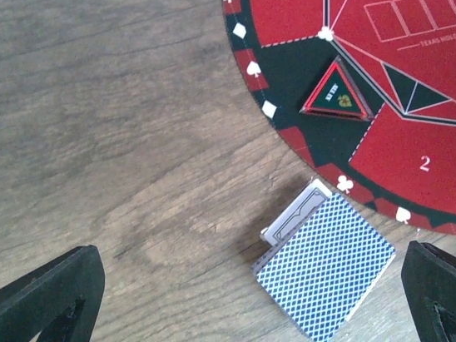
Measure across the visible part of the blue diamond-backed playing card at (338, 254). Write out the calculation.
True size ≈ 8.7 cm
Edges: (283, 310), (369, 224)
Size in pixels = √((369 - 283)² + (310 - 224)²) = 122 px
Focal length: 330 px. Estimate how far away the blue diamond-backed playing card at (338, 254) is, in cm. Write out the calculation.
Distance from the camera = focal length × true size / size in pixels = 330 × 8.7 / 122 = 23.5 cm
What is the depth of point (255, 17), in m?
0.321
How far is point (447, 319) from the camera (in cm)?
7.9
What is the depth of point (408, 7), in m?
0.358
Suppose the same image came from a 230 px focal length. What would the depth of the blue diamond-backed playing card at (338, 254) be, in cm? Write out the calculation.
Distance from the camera = focal length × true size / size in pixels = 230 × 8.7 / 122 = 16.4 cm
